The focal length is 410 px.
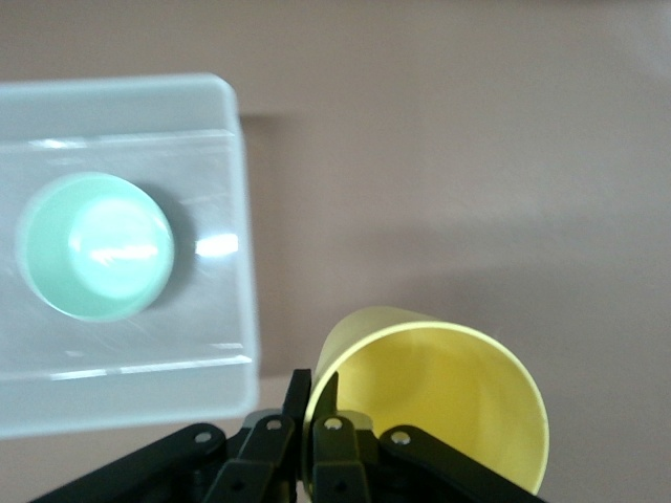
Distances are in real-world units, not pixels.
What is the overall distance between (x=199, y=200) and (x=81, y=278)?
12.7 cm

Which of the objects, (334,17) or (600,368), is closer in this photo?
(334,17)

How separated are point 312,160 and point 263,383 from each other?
21.6 centimetres

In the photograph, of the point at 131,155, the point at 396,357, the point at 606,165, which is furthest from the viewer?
the point at 606,165

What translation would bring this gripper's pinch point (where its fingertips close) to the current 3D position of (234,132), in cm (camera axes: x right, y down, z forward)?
(-6.4, -15.0, 12.2)

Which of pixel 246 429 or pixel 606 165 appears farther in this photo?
pixel 606 165

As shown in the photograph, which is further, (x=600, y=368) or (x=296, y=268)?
(x=600, y=368)

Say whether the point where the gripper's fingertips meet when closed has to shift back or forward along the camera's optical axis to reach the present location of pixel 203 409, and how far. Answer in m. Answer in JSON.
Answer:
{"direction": "forward", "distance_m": 0.132}

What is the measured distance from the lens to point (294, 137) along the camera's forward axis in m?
0.38

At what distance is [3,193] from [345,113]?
12.53 inches

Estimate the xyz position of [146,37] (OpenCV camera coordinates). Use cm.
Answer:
(-17.5, -19.9, 36.6)

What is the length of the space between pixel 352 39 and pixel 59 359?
15.97 inches

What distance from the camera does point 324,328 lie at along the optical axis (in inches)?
15.34

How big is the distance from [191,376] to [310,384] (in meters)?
0.26

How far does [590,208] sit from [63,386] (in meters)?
0.53

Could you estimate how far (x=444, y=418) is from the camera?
0.19 meters

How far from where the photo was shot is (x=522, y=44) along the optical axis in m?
0.39

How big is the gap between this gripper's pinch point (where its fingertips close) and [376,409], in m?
0.05

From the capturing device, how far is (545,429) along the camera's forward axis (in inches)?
5.38

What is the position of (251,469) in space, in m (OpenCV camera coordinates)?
(-0.020, 0.048, 0.090)

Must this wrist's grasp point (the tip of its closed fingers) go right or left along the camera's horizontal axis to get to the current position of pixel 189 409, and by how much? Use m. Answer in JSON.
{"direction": "left", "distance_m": 0.100}

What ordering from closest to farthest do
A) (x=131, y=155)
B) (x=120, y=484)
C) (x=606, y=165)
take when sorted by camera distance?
(x=120, y=484), (x=131, y=155), (x=606, y=165)

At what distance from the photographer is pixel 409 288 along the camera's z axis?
1.293 feet

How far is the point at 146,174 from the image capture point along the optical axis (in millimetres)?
370

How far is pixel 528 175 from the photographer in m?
0.40

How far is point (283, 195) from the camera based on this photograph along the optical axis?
15.01 inches

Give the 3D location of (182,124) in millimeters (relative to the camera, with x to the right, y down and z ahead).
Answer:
(-136, -115, 352)
